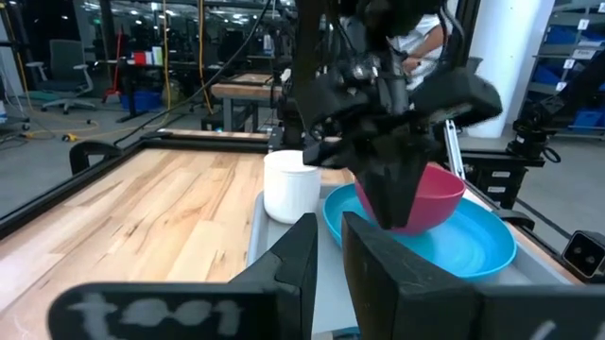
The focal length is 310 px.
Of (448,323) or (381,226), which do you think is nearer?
(448,323)

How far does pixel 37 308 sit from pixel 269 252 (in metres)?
0.356

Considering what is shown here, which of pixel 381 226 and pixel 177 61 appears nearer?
pixel 381 226

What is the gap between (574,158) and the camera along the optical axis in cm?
376.0

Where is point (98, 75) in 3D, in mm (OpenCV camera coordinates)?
(-2928, -1387, 4300)

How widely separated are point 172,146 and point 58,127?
3.885 meters

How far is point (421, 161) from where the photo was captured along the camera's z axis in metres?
0.269

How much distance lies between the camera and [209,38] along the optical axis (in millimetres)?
3959

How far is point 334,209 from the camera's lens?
461 mm

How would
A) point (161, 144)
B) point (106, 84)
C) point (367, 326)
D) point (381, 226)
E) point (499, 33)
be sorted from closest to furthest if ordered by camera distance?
point (367, 326) < point (381, 226) < point (161, 144) < point (499, 33) < point (106, 84)

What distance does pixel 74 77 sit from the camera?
4146mm

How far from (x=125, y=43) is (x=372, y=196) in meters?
4.848

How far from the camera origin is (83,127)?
11.983 feet

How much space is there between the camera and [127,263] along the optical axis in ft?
1.186

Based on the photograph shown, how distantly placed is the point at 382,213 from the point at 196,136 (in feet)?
2.240

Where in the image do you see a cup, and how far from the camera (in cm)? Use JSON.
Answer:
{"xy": [290, 184], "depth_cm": 42.3}

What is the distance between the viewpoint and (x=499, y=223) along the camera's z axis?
0.415 m

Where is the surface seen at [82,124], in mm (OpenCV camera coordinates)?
(-2774, -605, 3779)
